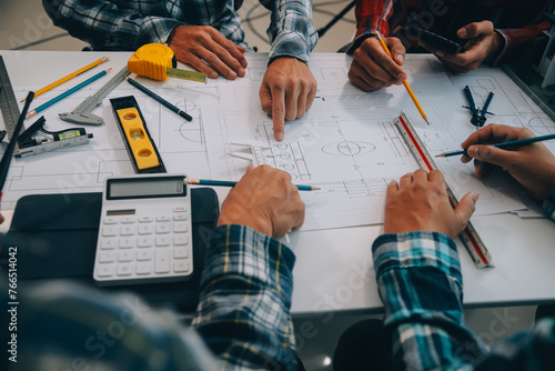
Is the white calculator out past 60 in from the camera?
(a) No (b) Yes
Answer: a
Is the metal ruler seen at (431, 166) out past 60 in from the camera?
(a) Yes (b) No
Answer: b
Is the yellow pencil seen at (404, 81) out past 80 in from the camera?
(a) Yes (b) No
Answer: b
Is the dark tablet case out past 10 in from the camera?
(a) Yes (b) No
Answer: a
